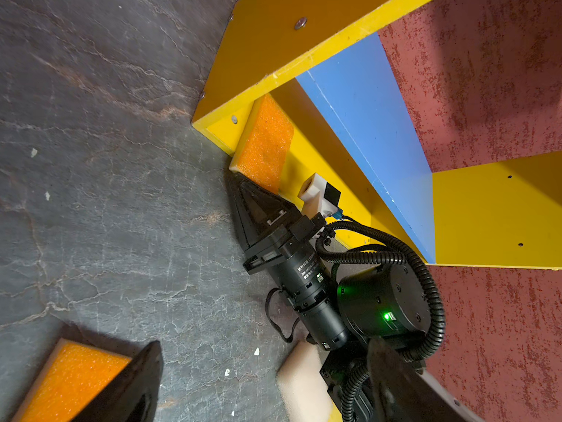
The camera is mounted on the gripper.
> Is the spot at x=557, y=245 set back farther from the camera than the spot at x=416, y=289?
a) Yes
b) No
a) Yes
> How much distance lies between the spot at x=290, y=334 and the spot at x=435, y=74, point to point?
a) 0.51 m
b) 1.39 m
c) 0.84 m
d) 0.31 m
a) 0.51 m
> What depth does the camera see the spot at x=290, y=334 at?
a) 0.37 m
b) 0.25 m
a) 0.37 m
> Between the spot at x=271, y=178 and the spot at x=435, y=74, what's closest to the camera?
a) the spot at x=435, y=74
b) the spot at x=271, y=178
b) the spot at x=271, y=178
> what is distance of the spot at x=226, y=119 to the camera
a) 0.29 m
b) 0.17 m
a) 0.29 m
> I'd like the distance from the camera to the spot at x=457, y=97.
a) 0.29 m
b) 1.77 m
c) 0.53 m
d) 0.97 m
c) 0.53 m
